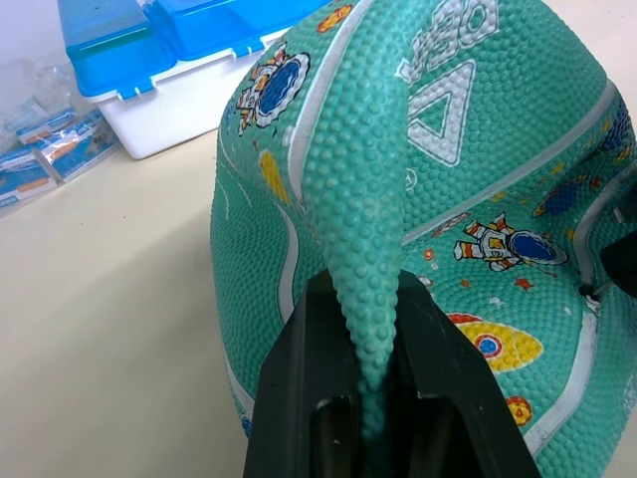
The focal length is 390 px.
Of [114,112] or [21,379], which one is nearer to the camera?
[21,379]

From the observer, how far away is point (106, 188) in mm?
325

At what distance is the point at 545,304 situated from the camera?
12.3 cm

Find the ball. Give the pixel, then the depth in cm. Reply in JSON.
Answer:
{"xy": [357, 249], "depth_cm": 6.3}

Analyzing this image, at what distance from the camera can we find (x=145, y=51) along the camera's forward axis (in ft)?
1.002

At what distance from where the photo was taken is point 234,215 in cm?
12.8

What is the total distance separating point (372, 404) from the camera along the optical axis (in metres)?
0.061

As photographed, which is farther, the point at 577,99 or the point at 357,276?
the point at 577,99

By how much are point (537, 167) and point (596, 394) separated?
0.067m

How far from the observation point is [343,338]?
0.061 m

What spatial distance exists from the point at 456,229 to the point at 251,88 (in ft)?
0.259

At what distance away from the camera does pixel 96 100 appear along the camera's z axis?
0.294m

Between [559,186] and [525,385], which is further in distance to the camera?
[559,186]

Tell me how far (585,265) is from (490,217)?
0.117ft

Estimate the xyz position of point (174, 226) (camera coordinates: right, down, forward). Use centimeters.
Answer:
(-10.4, -0.9, 28.2)

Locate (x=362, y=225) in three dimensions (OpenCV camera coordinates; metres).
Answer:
(0.007, -0.002, 0.063)

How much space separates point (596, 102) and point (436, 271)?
72mm

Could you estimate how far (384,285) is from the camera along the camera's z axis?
0.063m
